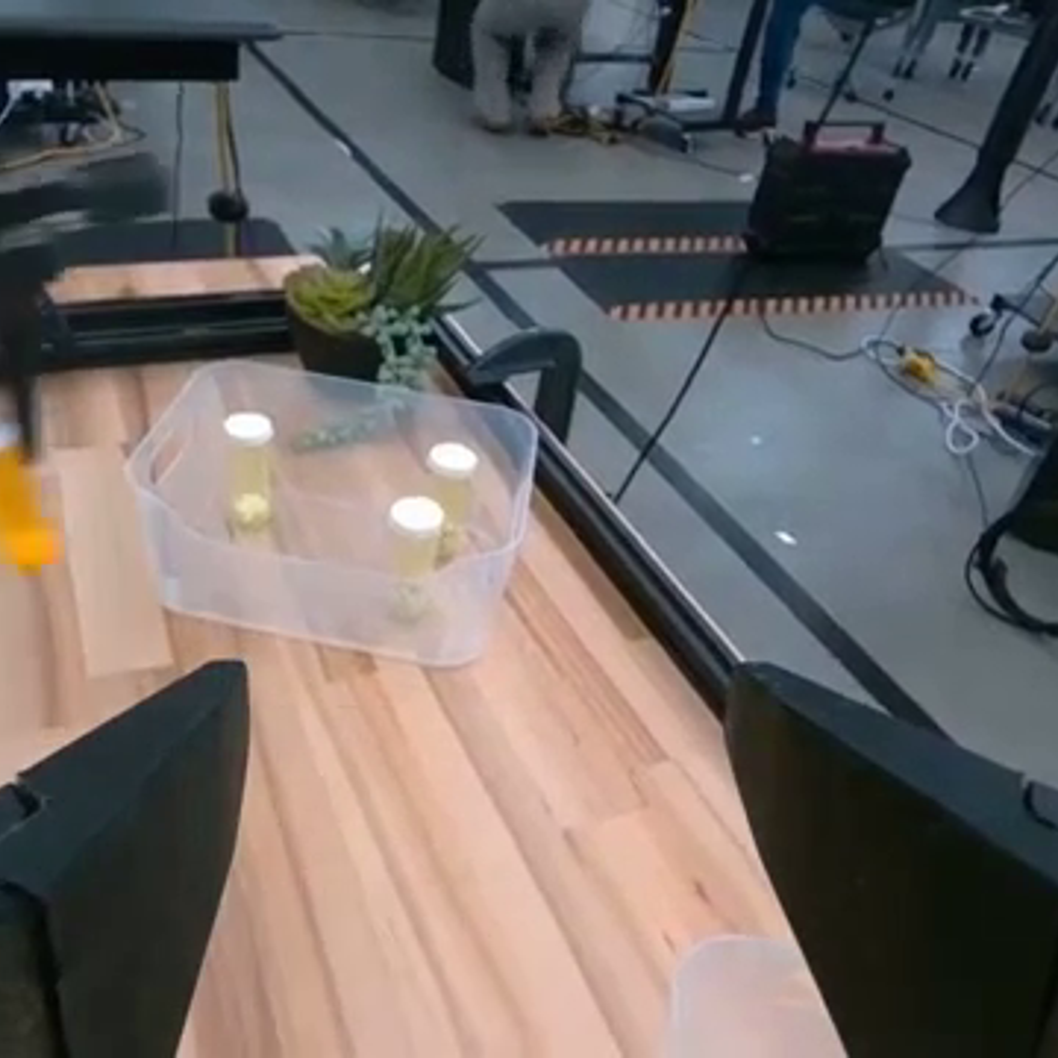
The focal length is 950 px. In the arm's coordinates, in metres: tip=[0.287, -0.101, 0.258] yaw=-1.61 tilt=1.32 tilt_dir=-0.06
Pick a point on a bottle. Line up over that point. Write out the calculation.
Bottle: pixel (19, 527)
Going straight down, the gripper lands: below the image
Offset right in the image ≈ -0.153 m
Offset up in the image ≈ 0.229 m
Image right, in the arm's axes = (cos(yaw), sin(yaw)) = (cos(-1.61), sin(-1.61)) = (-0.039, -0.999)
Image up, in the arm's axes = (-sin(yaw), cos(yaw)) = (0.999, -0.039)
Move = offset right × image right + offset up × image up = -0.153 × (-0.039, -0.999) + 0.229 × (0.999, -0.039) = (0.235, 0.144) m
New position = tip + move = (0.287, -0.101) + (0.235, 0.144) = (0.522, 0.043) m
Length of the move = √(0.235² + 0.144²) = 0.276 m
Lined up before the move (within 0.02 m)? 0.276 ≥ 0.02, so no
